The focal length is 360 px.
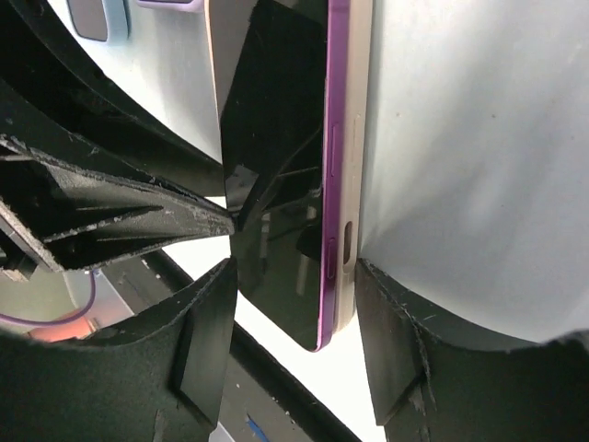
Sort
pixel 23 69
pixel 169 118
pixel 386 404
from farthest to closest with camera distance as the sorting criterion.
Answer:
pixel 169 118 → pixel 23 69 → pixel 386 404

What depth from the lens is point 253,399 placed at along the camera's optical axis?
0.917ft

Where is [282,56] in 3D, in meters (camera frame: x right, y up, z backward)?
(-0.005, 0.056, -0.120)

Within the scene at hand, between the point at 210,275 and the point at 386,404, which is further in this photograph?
the point at 210,275

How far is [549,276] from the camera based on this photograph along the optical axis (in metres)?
0.099

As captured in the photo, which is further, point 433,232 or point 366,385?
point 366,385

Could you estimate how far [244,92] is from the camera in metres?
0.142

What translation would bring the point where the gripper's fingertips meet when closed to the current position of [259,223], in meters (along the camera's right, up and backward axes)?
(-0.016, 0.017, -0.011)

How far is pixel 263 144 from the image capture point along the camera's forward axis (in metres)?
0.142

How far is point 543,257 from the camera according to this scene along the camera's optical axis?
9.8 cm

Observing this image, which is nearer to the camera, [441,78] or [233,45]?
[441,78]

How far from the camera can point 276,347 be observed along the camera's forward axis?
228 mm

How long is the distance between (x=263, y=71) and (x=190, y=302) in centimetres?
8.5

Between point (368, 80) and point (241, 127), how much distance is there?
2.25 inches

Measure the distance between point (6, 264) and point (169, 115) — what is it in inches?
4.75

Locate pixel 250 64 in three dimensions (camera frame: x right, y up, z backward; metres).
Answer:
(-0.018, 0.059, -0.134)

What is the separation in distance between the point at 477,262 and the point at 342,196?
0.048 meters

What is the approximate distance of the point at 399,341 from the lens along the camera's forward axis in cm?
8.2

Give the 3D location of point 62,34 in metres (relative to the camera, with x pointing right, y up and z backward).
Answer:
(-0.097, 0.077, -0.145)

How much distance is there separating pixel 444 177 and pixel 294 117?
5.3 centimetres

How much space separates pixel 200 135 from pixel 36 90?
79 mm

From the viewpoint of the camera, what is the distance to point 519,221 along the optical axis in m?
0.100

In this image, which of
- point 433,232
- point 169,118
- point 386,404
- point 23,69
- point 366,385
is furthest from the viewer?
point 169,118

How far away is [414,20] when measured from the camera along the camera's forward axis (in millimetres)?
101

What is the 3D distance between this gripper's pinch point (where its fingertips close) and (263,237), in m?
0.022

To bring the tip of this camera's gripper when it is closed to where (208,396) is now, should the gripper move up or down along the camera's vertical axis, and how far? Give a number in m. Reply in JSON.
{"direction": "down", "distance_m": 0.032}

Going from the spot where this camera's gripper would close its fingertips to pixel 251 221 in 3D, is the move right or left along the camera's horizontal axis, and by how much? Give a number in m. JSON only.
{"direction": "left", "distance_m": 0.020}
